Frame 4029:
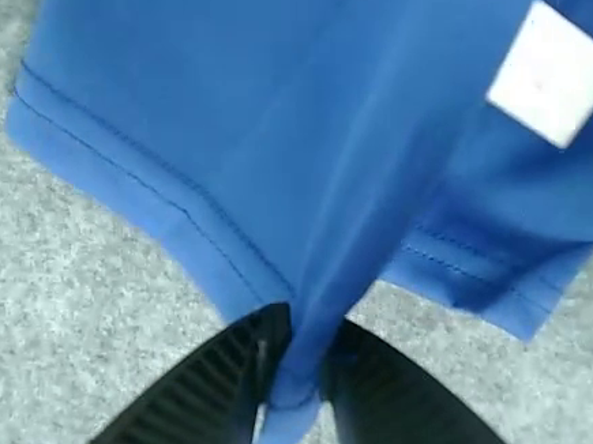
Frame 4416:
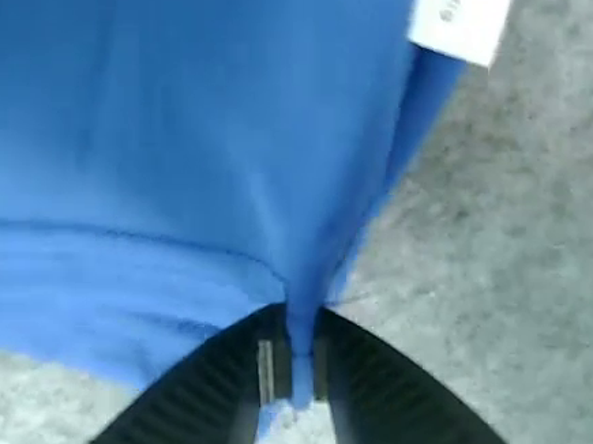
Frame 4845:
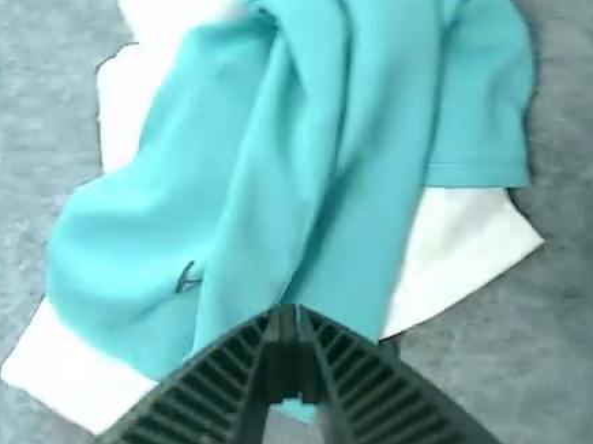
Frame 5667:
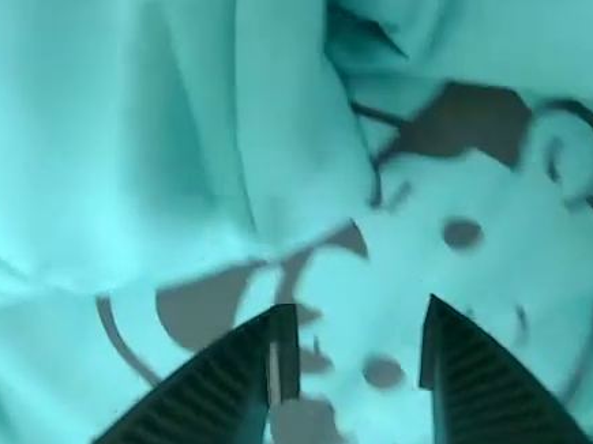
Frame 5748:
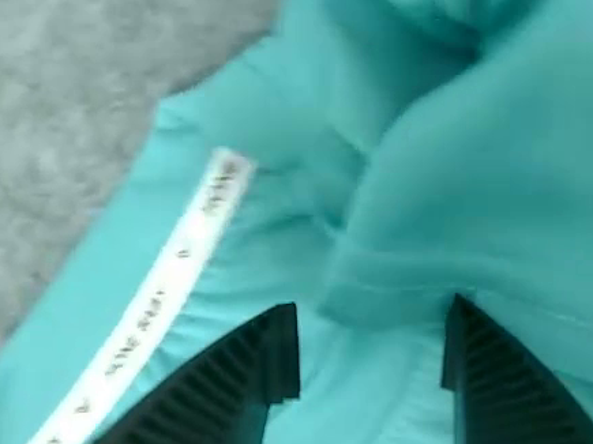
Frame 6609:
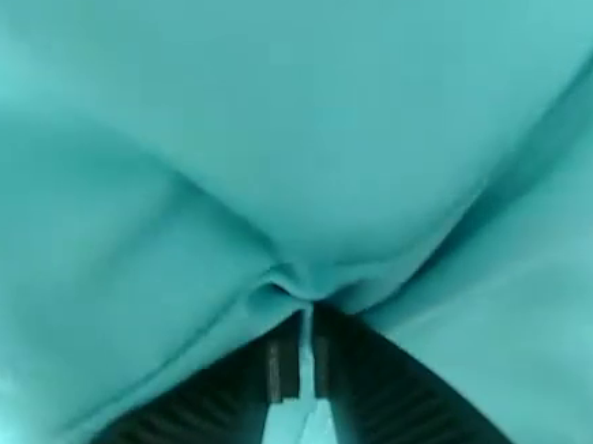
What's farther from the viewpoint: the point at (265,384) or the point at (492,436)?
The point at (265,384)
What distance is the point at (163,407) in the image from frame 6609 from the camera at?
Approximately 4 inches
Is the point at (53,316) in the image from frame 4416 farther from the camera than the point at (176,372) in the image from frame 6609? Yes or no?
Yes
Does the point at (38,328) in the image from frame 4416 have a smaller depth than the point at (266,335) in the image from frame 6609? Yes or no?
No
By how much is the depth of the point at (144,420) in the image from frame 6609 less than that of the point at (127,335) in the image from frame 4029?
4 inches
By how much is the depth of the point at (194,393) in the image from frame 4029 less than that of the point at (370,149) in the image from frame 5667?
2 inches
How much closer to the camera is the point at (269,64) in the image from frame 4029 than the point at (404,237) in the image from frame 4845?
4 inches
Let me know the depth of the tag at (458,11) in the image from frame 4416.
Approximately 4 inches
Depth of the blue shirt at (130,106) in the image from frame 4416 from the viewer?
Approximately 5 inches
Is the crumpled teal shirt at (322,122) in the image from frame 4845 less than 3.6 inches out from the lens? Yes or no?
No
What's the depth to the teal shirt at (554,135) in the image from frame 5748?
Approximately 4 inches
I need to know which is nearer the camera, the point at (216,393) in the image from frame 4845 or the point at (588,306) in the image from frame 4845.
The point at (216,393) in the image from frame 4845
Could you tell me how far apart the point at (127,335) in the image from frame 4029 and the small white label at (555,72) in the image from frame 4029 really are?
Approximately 6 inches
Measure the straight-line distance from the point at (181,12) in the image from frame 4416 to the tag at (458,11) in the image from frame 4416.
Approximately 2 inches
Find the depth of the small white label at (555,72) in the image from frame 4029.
Approximately 6 inches
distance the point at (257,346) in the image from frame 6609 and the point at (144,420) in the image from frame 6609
Approximately 1 inch
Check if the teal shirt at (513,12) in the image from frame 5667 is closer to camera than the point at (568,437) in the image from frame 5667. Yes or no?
No
